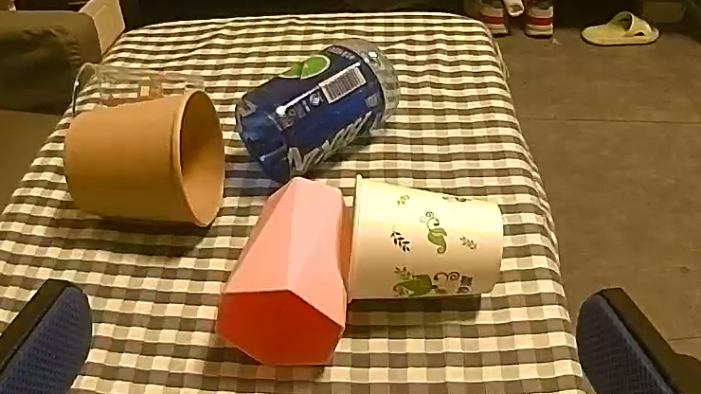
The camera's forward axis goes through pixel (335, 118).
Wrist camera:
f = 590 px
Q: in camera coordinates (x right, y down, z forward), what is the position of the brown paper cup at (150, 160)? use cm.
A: (-11.1, 2.5, 33.4)
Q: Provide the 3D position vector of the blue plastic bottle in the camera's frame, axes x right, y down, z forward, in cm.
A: (-0.1, -1.6, 40.1)
